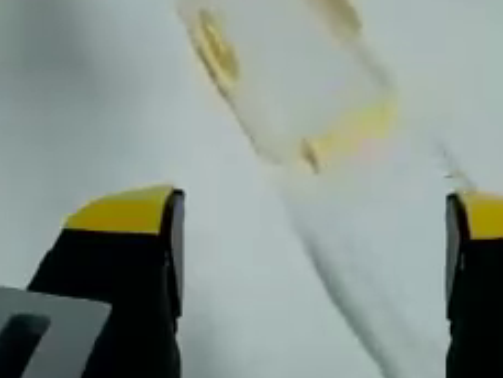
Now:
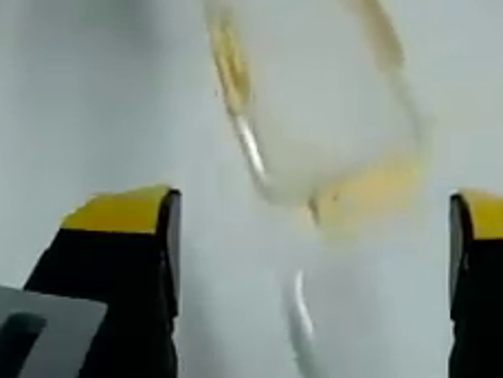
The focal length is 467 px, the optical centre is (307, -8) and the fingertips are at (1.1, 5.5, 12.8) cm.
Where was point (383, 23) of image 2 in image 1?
[338, 0]
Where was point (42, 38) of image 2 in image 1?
[33, 65]
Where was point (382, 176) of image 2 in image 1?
[362, 128]
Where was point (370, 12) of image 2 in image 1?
out of view
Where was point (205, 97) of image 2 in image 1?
[195, 84]
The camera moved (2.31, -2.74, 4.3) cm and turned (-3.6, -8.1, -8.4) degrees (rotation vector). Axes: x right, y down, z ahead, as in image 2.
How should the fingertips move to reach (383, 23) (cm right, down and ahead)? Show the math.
Same point in image 1: (338, 0)
Lens distortion: small
Corrected for the turn = (338, 0) rotated by (3.6, 8.1, 8.4) degrees = (406, -20)
Shift in y = -20 - 23 = -43 px
Pixels from centre = -20 - (-8) = -12 px
Depth = (focal length * move down - pixels from centre * move ahead) / shift = (467 * (-2.74) - (-12) * 4.3) / (-43) = (-1279.58 - (-51.6)) / (-43) = -1227.98 / (-43) = 28.6 cm
Right of the camera = (x - centre x) * depth / focal length = (383 - 307) * 28.6 / 467 = 4.7 cm
Down from the camera = (y - centre y) * depth / focal length = (23 - (-8)) * 28.6 / 467 = 1.9 cm
Offset = (right, down, depth) - fingertips = (4.7, 1.9, 28.6) - (1.1, 5.5, 12.8) = (3.6, -3.6, 15.8) cm
Would closing now pinch that exact spot? no
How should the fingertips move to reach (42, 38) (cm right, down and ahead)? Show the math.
Same point in image 1: (33, 65)
Lens distortion: significant, but it mostly cancels in the depth
Corrected for the turn = (33, 65) rotated by (3.6, 8.1, 8.4) degrees = (111, -2)
Shift in x = 111 - 42 = 69 px
Pixels from centre = 111 - 307 = -196 px
Depth = (focal length * move right - pixels from centre * move ahead) / shift = (467 * 2.31 - (-196) * 4.3) / 69 = (1078.77 - (-842.8)) / 69 = 1921.57 / 69 = 27.8 cm
Right of the camera ≈ -17.9 cm
Down from the camera ≈ 3.1 cm
Offset = (right, down, depth) - fingertips = (-17.9, 3.1, 27.8) - (1.1, 5.5, 12.8) = (-19.0, -2.4, 15.0) cm
Would closing now pinch that exact spot? no
